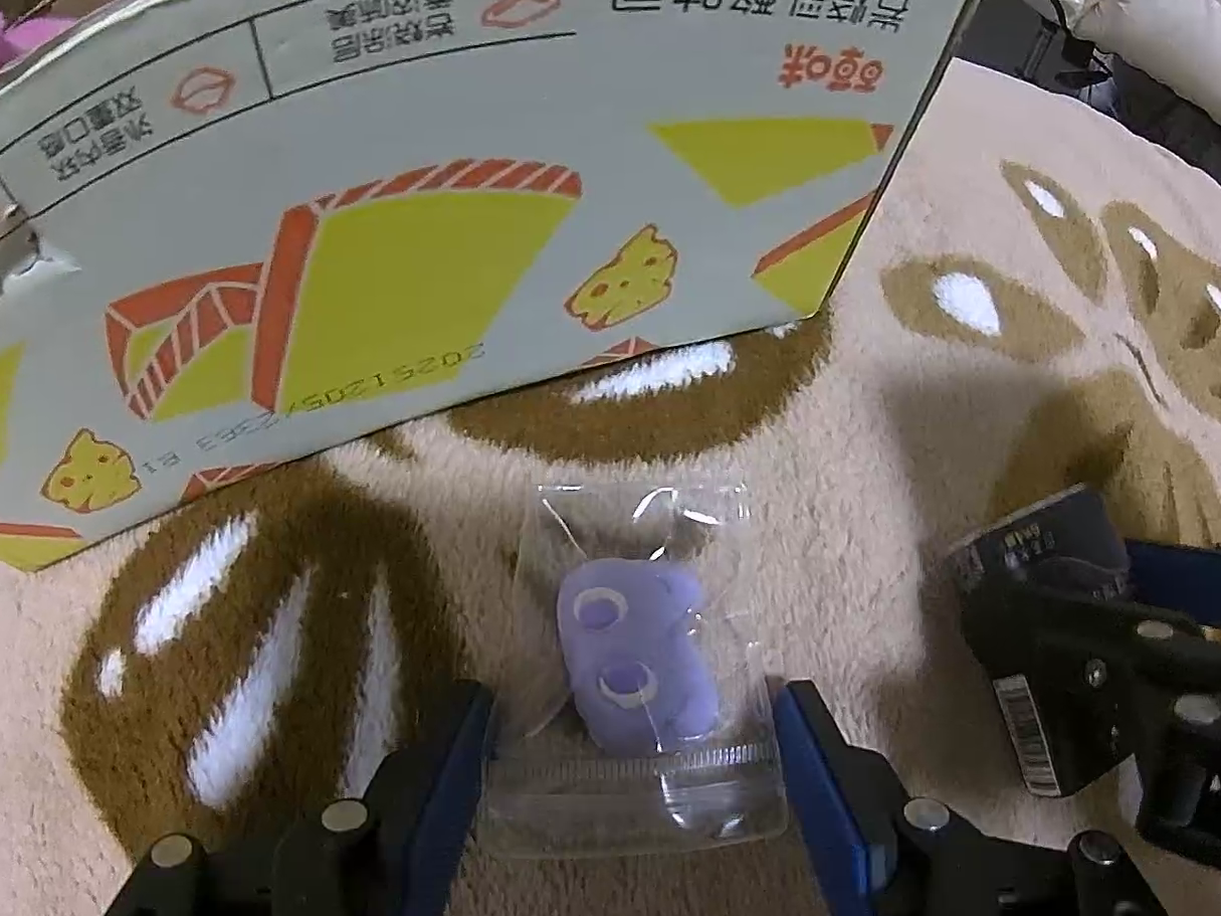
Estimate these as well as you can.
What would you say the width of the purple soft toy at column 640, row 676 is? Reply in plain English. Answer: Width-wise, the purple soft toy at column 640, row 676 comes in at 0.026 m.
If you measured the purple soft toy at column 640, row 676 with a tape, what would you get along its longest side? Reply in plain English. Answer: The length of the purple soft toy at column 640, row 676 is about 0.040 m.
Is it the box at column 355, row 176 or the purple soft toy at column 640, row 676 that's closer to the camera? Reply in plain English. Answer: Depth-wise, of the box at column 355, row 176 and the purple soft toy at column 640, row 676, the nearer is the box.
